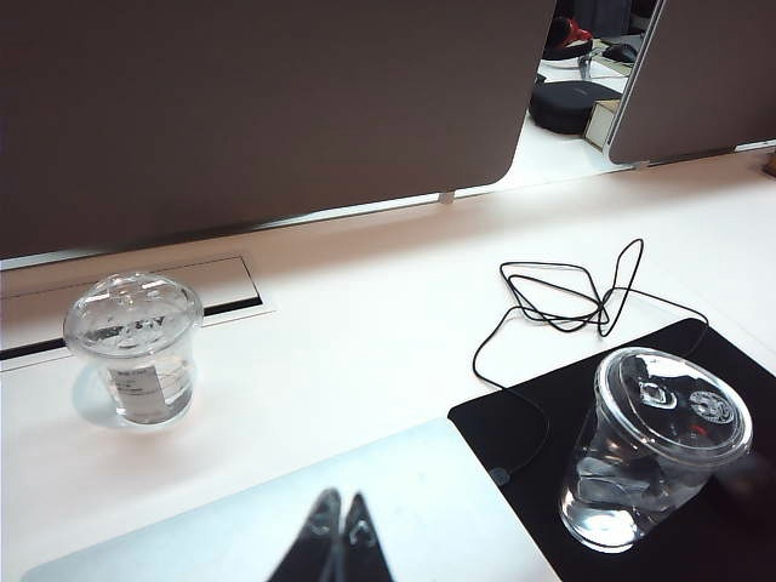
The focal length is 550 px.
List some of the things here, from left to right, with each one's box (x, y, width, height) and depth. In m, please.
1. dark desk divider panel: [0, 0, 553, 257]; 0.547 m
2. clear plastic cup: [64, 273, 140, 151]; 0.413 m
3. black mouse pad: [449, 319, 327, 263]; 0.439 m
4. black cable: [472, 238, 237, 248]; 0.648 m
5. red black headphones: [542, 17, 51, 44]; 1.473 m
6. clear plastic cup: [559, 348, 194, 205]; 0.336 m
7. cardboard box: [584, 99, 36, 51]; 1.035 m
8. black computer mouse: [603, 44, 35, 19]; 1.480 m
9. dark desk divider panel: [607, 0, 169, 164]; 0.898 m

